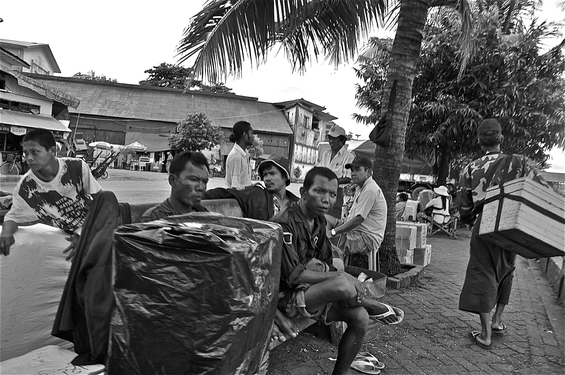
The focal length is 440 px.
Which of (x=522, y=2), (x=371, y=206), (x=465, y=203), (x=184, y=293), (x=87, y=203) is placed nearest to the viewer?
(x=184, y=293)

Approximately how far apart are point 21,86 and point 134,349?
837 inches

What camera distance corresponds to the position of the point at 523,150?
17.0 metres

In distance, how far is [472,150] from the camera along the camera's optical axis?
16.7 m

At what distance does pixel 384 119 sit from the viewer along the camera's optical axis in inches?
240

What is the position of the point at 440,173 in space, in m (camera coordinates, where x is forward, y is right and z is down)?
(17.91, 6.48, -0.56)

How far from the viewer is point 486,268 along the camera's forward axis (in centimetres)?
420

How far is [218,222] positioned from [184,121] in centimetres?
3522

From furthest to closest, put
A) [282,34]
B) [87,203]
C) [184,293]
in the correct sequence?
1. [282,34]
2. [87,203]
3. [184,293]

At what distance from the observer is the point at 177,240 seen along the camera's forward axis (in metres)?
1.80

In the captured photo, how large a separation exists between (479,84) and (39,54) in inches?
1417

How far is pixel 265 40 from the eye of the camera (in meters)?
6.15

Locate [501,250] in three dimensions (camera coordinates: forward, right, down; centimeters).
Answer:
(419, 211, 61)

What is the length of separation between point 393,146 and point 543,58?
42.0 ft

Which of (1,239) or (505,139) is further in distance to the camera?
(505,139)

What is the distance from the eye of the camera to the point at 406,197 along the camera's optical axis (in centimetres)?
1450

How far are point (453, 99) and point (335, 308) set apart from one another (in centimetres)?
1383

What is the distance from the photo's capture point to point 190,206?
3008 millimetres

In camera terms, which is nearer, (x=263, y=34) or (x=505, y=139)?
(x=263, y=34)

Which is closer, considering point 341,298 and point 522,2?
point 341,298

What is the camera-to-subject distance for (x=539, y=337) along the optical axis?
14.6ft

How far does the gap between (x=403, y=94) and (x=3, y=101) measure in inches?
759

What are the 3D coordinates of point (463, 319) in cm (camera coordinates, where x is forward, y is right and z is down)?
(491, 204, 149)
